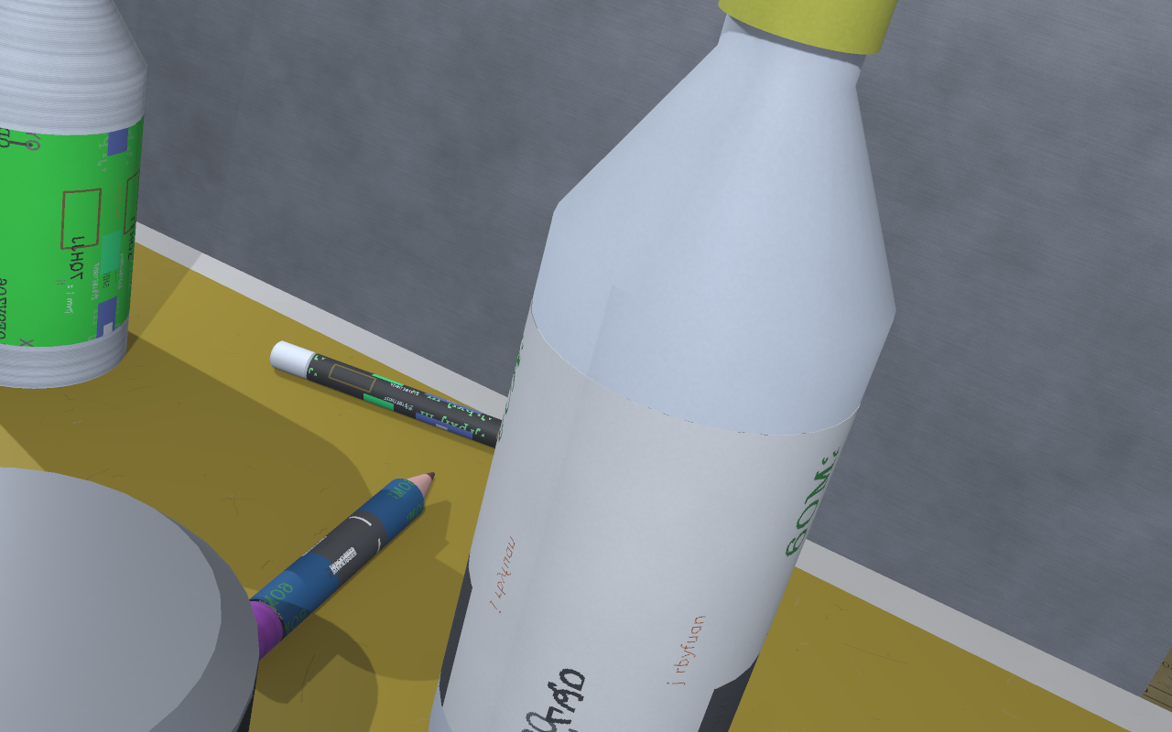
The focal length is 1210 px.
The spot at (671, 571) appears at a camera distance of 22.9 cm.
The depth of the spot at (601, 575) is 23.2 cm.
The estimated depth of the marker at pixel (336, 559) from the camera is 31.9 cm.
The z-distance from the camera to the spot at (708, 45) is 71.2 cm.
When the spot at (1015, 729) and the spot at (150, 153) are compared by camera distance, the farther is the spot at (150, 153).
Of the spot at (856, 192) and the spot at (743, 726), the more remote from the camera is the spot at (743, 726).
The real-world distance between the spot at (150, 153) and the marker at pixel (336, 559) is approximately 70.3 cm.
